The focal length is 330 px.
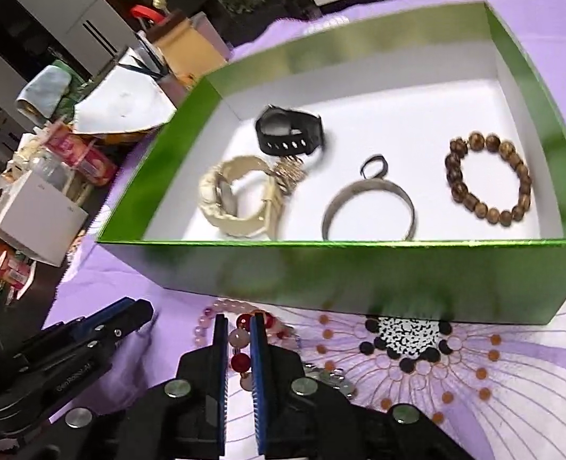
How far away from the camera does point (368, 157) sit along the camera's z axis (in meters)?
0.23

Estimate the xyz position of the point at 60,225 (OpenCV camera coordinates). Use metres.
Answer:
(-0.325, -0.009, 0.403)

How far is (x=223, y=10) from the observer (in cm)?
313.3

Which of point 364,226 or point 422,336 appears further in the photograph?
point 364,226

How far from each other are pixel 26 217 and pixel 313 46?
42.2cm

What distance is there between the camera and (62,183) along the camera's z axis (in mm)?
508

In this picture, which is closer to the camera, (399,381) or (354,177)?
(399,381)

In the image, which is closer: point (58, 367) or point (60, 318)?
point (58, 367)

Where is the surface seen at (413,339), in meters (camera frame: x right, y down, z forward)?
(0.068, 0.055, 0.151)

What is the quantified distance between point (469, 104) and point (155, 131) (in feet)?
1.39

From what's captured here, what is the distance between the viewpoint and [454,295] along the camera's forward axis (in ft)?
0.40

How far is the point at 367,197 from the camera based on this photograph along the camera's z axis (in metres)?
0.21

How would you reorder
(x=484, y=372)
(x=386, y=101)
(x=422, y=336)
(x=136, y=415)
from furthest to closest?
(x=386, y=101) → (x=422, y=336) → (x=484, y=372) → (x=136, y=415)

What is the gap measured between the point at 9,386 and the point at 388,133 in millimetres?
307

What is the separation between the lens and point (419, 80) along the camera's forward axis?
24.5 cm

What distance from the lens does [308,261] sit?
131mm

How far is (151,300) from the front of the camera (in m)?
0.26

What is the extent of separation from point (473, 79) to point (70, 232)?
0.53 metres

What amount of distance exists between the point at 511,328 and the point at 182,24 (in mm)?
451

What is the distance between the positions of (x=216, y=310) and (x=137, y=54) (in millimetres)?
452

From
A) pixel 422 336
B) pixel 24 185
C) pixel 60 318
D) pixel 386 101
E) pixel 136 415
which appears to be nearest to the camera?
pixel 136 415

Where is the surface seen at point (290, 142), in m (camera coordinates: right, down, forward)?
(0.007, -0.064, 0.235)

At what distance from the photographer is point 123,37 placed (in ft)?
7.09
